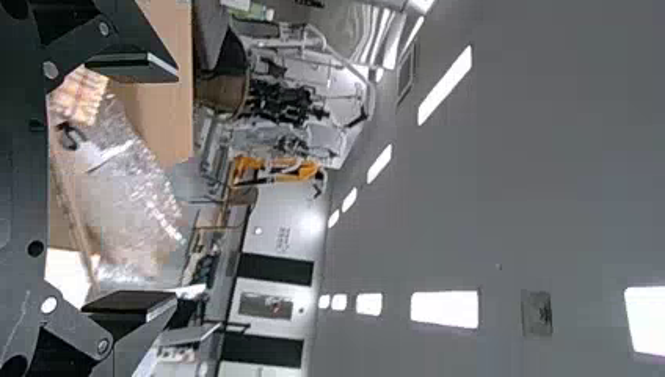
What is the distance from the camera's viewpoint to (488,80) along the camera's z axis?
3.073 m

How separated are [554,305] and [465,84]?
2.359 m

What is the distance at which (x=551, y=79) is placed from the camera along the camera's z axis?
2272 mm

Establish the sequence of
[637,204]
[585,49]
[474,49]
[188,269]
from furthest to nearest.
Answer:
[188,269]
[474,49]
[585,49]
[637,204]

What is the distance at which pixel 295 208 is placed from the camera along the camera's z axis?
10122mm

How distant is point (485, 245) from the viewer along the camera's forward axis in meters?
2.721

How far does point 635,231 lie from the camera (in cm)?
155.7

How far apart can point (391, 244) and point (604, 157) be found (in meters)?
3.422

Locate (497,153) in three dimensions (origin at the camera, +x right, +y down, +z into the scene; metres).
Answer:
(1.343, -0.278, 2.751)

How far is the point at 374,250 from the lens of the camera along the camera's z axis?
5.778 meters

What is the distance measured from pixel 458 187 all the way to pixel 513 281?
1184 millimetres

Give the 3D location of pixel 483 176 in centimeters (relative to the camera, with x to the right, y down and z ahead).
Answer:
(129.4, -9.0, 290.3)

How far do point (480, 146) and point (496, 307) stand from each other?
1.372m

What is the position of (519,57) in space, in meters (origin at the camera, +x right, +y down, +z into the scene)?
(1.477, -1.027, 2.660)

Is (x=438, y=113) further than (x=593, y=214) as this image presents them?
Yes

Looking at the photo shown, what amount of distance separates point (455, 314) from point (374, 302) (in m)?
2.494

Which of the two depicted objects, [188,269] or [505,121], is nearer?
[505,121]

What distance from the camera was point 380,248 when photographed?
5467 millimetres

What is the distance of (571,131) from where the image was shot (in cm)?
202.6

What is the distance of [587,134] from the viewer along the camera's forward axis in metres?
1.912

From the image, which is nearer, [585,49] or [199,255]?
[585,49]

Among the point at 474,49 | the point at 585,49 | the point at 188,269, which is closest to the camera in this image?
the point at 585,49

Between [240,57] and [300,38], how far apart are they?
1722mm
